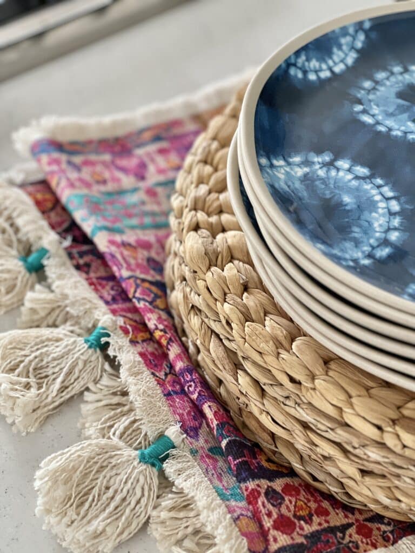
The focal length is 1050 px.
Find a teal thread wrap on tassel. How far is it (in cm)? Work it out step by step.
Pixel: (157, 452)
Edges: (144, 463), (172, 439)
Size in the image = √((172 − 144)² + (463 − 439)²) = 37 px
Actual size ≈ 2.0 cm
Distance from the camera = focal length × actual size / size in the image = 1050 × 2.0 / 37 = 56.8 cm
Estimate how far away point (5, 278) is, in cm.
66.2
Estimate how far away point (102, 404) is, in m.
0.600
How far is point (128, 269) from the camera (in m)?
0.661
